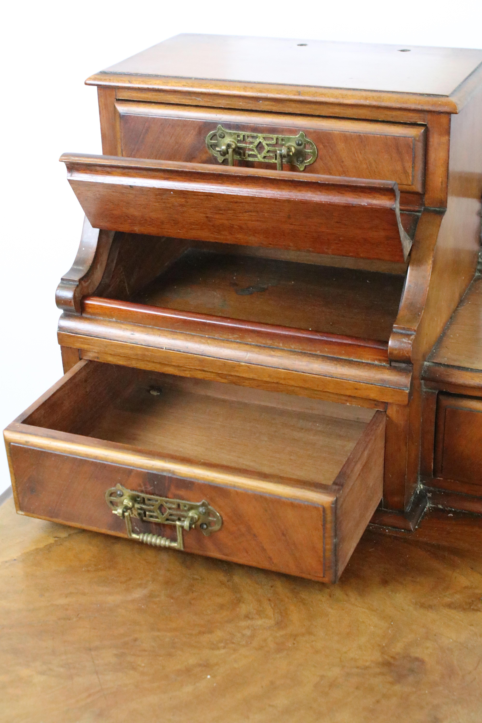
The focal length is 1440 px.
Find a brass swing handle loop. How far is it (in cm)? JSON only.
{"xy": [162, 515], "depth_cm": 116.3}
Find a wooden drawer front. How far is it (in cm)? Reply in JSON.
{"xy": [204, 465], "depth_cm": 113.0}
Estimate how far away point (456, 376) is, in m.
1.210
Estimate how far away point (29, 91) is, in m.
1.628
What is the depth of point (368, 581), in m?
1.181
